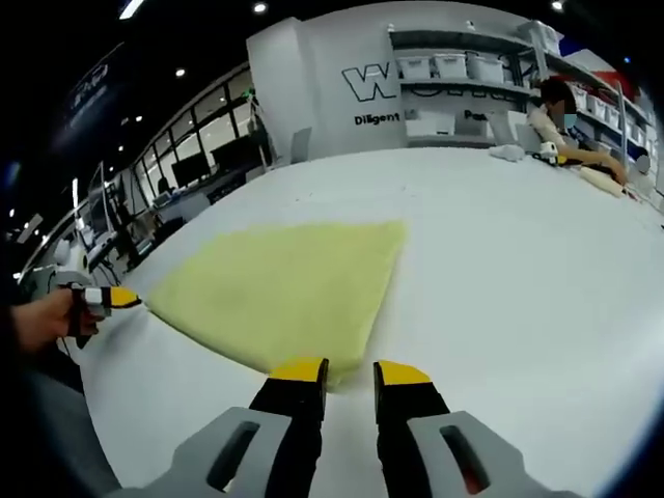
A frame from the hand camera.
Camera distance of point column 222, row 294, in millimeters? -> Looks like 237 millimeters.
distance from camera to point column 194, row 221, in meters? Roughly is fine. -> Roughly 0.61 meters.
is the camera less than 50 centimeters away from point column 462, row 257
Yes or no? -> Yes
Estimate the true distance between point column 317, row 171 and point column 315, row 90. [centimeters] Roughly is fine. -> Looks like 207 centimeters.
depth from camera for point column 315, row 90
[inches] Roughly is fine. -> Estimated at 77 inches.
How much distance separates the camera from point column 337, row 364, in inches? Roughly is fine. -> Approximately 5 inches.
